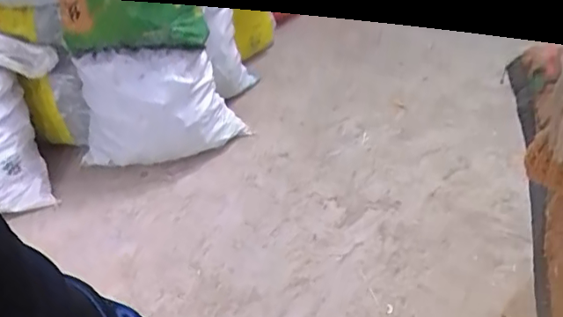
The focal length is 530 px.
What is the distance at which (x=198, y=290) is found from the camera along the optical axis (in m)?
1.068

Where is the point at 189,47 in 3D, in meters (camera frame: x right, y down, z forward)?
(-0.200, -0.242, 1.162)

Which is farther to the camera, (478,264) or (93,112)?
(93,112)

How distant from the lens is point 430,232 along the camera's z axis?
115.6cm

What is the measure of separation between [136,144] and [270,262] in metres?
0.453

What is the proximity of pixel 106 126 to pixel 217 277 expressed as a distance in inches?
18.87

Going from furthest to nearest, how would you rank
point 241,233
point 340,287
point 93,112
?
point 93,112, point 241,233, point 340,287

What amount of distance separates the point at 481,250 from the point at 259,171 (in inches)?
20.09

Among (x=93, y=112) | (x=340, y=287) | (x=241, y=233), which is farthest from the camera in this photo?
(x=93, y=112)

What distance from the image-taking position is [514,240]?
107.6cm

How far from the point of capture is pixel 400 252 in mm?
1052

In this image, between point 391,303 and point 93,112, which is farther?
point 93,112

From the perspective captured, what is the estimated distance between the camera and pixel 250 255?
1083mm

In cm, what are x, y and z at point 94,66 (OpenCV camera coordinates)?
(-42.5, -20.9, 121.4)

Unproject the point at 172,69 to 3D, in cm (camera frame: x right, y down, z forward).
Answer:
(-23.9, -19.7, 117.5)

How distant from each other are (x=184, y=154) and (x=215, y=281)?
1.113ft

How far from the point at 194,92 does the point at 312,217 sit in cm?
38.5

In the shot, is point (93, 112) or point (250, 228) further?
point (93, 112)

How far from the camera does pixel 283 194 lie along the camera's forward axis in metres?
1.203

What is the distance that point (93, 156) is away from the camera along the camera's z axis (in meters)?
1.318

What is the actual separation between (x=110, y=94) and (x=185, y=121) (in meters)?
0.195

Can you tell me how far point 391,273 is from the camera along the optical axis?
104.2 centimetres

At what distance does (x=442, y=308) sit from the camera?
1.038 m
